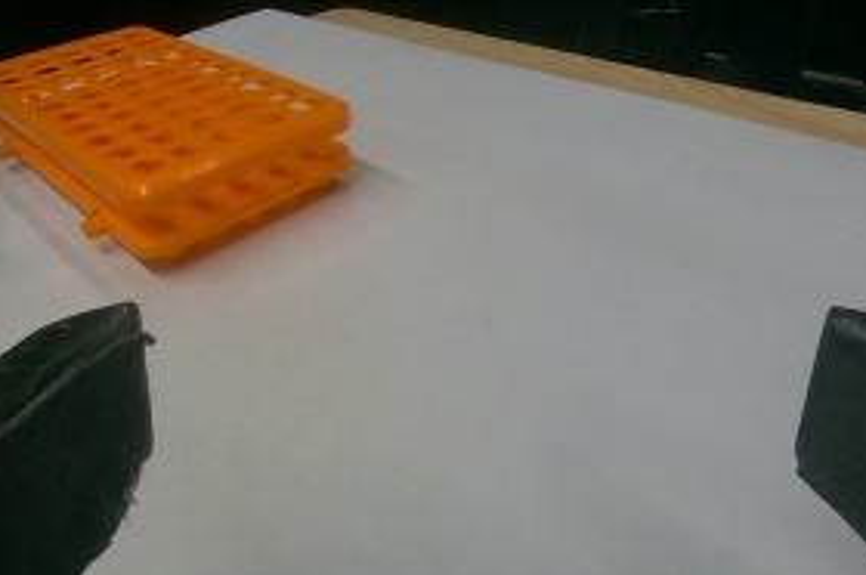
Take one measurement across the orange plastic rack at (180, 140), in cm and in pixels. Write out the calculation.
Physical span ~ 16.4 cm
Edges: (38, 173), (325, 95)
Apparent span = sqrt((325 - 38)**2 + (173 - 95)**2) = 297 px
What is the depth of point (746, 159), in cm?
36.2
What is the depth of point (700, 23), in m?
1.899
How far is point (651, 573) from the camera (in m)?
0.183
